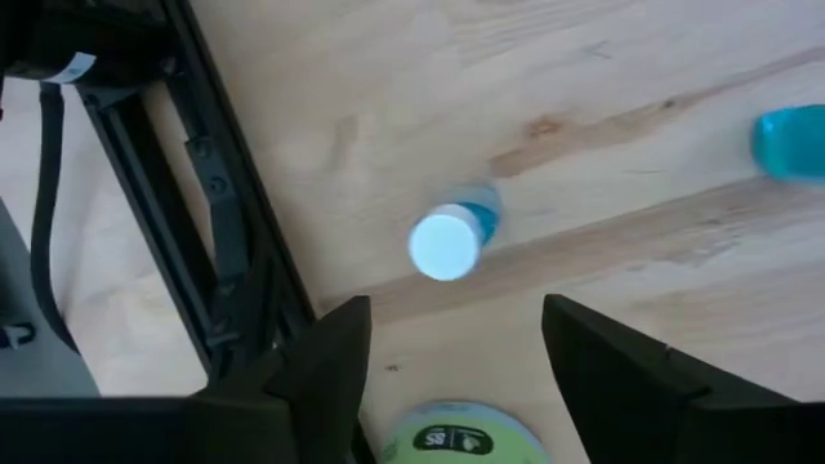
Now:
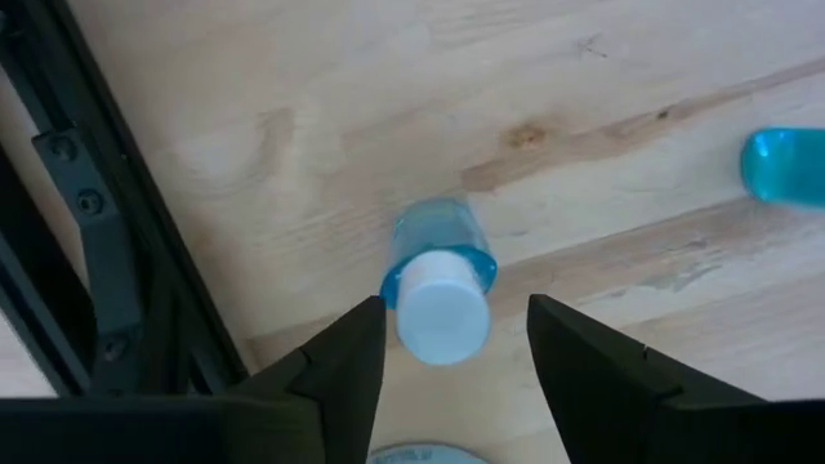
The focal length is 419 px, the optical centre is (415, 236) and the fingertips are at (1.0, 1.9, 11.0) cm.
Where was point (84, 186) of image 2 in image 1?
[214, 174]
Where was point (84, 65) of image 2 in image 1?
[218, 91]
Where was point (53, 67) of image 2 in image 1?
[200, 93]
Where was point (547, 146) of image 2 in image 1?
[562, 136]
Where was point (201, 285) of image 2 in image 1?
[288, 255]
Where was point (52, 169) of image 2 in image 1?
[195, 163]
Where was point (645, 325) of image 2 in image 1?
[667, 299]
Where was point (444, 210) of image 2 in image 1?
[472, 190]
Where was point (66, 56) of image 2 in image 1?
[208, 85]
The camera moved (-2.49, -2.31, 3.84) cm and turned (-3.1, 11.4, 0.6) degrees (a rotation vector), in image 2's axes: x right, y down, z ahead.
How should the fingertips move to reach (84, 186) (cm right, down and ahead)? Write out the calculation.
Match in image 1: (214, 174)
Lens distortion: small
Without the rotation = (214, 174) rotated by (3.1, -11.4, -0.6) degrees = (95, 144)
Shift in y = 144 − 186 = -42 px
Pixels from centre = 144 − 236 = -92 px
Depth = (focal length × move down − pixels from centre × move ahead) / shift = (419 × (-2.31) − (-92) × 3.84) / (-42) = (-967.89 − (-353.28)) / (-42) = -614.61 / (-42) = 14.6 cm
Right of the camera ≈ -11.7 cm
Down from the camera ≈ -1.8 cm
Offset = (right, down, depth) − fingertips = (-11.7, -1.8, 14.6) − (1.0, 1.9, 11.0) = (-12.7, -3.7, 3.6) cm
Between the fingers? no
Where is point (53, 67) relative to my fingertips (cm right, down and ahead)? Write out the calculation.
Match in image 1: (200, 93)
Lens distortion: small
Without the rotation = (200, 93) rotated by (3.1, -11.4, -0.6) degrees = (72, 48)
Shift in x = 72 − 53 = 19 px
Pixels from centre = 72 − 415 = -343 px
Depth = (focal length × move right − pixels from centre × move ahead) / shift = (419 × (-2.49) − (-343) × 3.84) / 19 = (-1043.31 − (-1317.12)) / 19 = 273.81 / 19 = 14.4 cm
Right of the camera ≈ -12.6 cm
Down from the camera ≈ -5.9 cm
Offset = (right, down, depth) − fingertips = (-12.6, -5.9, 14.4) − (1.0, 1.9, 11.0) = (-13.6, -7.8, 3.4) cm
Between the fingers? no
